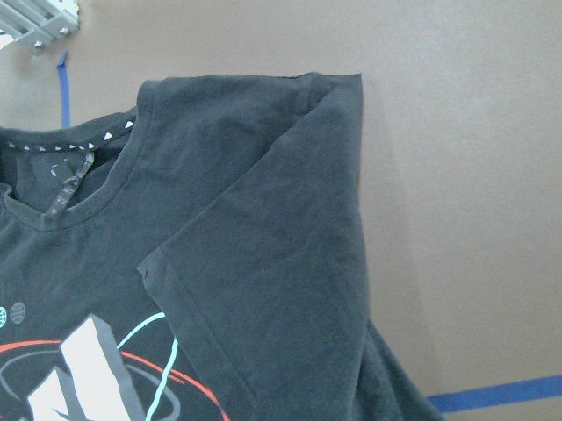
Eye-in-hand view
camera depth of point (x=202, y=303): 28.0 centimetres
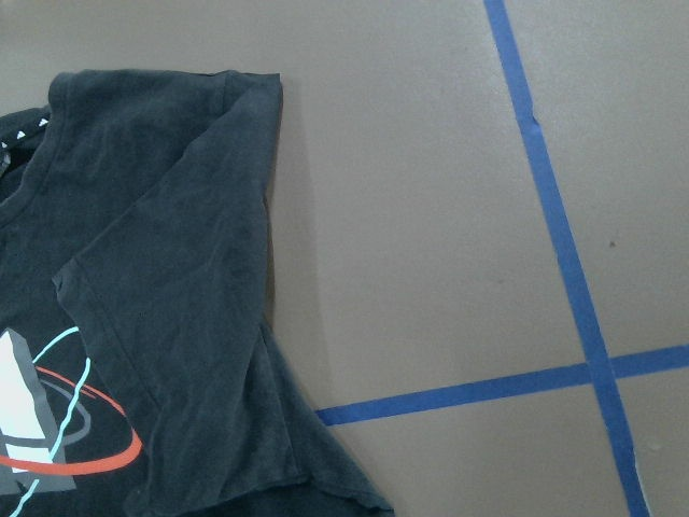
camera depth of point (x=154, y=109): 33.2 centimetres
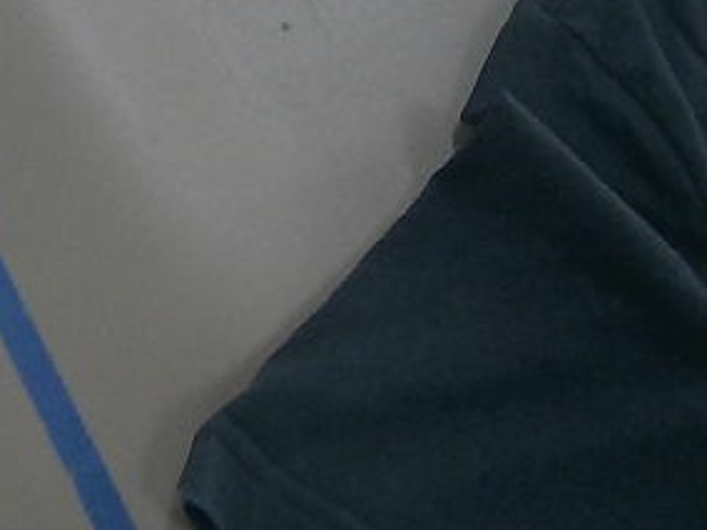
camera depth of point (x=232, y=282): 34.4 centimetres
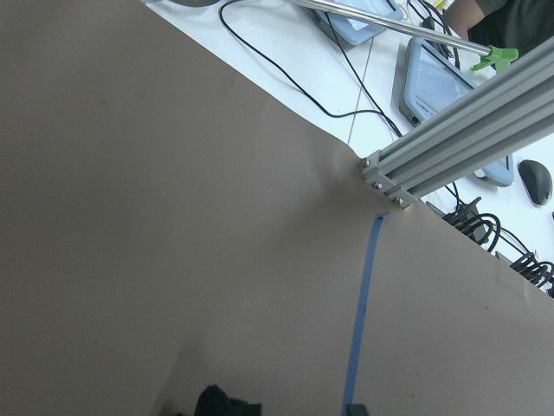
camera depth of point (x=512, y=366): 46.8 centimetres
